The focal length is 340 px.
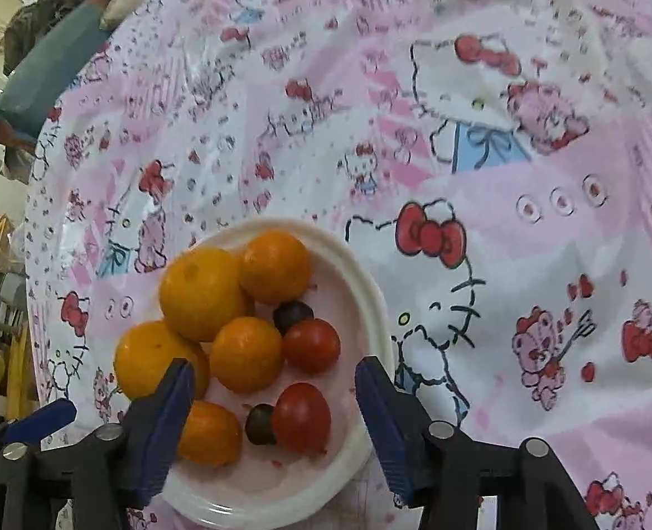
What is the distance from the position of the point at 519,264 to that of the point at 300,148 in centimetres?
17.2

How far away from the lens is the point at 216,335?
7.71 inches

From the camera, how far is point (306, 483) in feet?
0.497

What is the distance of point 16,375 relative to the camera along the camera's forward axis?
0.962 meters

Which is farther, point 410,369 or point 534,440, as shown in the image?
point 410,369

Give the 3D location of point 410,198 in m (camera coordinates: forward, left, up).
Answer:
(0.195, -0.050, 0.039)

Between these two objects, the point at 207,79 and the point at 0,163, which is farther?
the point at 0,163

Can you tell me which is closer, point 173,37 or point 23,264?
point 173,37

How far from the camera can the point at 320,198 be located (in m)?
0.225

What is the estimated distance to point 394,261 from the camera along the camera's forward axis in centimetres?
18.8

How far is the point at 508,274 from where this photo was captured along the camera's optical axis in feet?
0.503

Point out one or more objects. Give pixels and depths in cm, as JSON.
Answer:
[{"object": "red tomato", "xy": [303, 418], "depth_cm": 15.9}]

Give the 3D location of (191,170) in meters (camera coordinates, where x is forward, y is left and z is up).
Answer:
(0.281, 0.117, 0.085)

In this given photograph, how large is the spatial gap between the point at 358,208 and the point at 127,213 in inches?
9.37

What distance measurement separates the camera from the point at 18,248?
134.1cm

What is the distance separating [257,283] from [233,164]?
12.3 cm

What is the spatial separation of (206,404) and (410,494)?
0.147 meters

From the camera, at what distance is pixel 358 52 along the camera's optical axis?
26.7 centimetres
